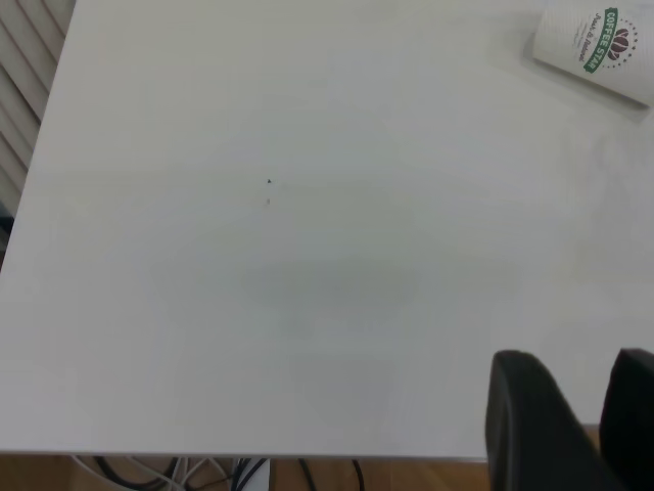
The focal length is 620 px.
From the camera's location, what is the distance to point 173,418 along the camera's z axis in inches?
18.37

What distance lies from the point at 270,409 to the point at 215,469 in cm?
89.7

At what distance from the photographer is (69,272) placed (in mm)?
520

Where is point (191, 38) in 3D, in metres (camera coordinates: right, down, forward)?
(-0.142, -0.214, 0.628)

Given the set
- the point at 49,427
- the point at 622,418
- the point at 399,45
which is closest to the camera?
the point at 622,418

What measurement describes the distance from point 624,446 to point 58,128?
58.1 centimetres

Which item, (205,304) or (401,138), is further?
(401,138)

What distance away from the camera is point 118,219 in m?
0.541

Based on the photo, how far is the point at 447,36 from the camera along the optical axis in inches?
24.48

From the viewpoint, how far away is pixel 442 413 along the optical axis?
0.464 meters

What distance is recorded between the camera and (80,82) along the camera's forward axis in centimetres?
60.7

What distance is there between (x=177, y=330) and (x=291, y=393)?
10.5cm

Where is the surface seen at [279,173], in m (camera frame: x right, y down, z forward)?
(-0.049, -0.071, 0.557)

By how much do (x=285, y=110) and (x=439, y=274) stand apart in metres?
0.214

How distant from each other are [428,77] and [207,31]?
226mm

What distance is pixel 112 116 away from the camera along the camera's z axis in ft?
1.932

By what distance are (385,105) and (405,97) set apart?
0.068 feet

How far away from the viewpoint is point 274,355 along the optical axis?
48.5 cm

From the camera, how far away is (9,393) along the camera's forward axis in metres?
0.477

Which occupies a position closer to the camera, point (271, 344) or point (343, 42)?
point (271, 344)

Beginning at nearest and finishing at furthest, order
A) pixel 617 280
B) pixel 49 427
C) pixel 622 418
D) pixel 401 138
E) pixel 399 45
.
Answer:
pixel 622 418, pixel 49 427, pixel 617 280, pixel 401 138, pixel 399 45

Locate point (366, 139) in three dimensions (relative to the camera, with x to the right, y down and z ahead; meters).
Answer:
(0.030, -0.104, 0.571)

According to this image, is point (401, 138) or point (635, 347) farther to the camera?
point (401, 138)
